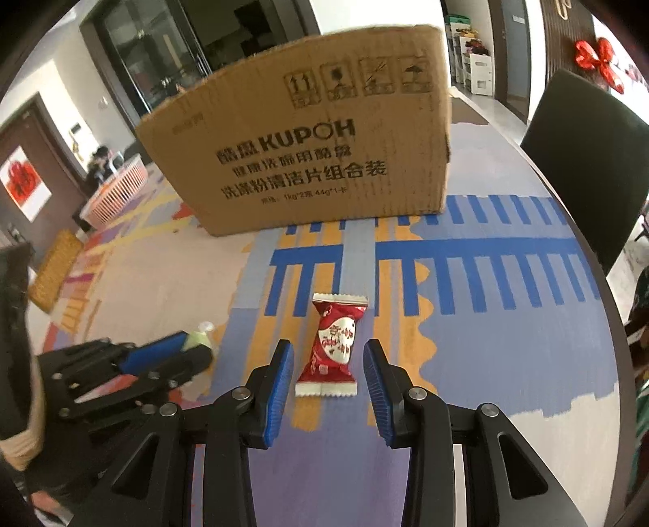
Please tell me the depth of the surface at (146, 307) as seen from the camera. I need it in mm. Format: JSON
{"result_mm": 224}
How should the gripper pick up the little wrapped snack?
Gently by its sides, without crushing it
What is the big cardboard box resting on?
The patterned table
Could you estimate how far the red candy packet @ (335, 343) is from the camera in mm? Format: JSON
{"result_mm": 138}
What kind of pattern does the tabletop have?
It has a colourful abstract design with blue comb-like stripes and yellow-orange drips.
